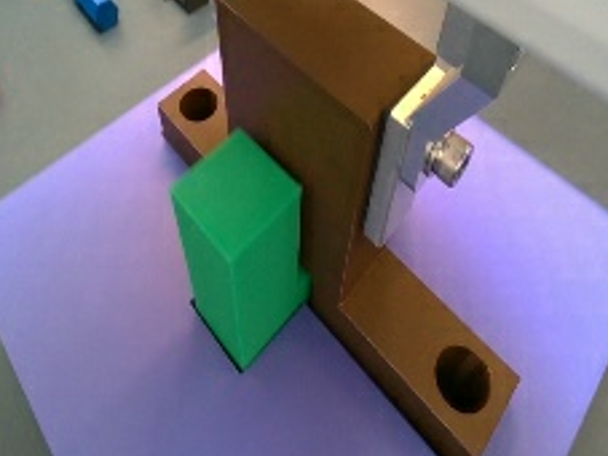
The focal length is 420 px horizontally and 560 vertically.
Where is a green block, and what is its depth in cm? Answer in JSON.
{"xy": [237, 213], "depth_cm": 12.7}
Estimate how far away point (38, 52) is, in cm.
34.9
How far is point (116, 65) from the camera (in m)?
0.341
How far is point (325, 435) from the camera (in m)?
0.150
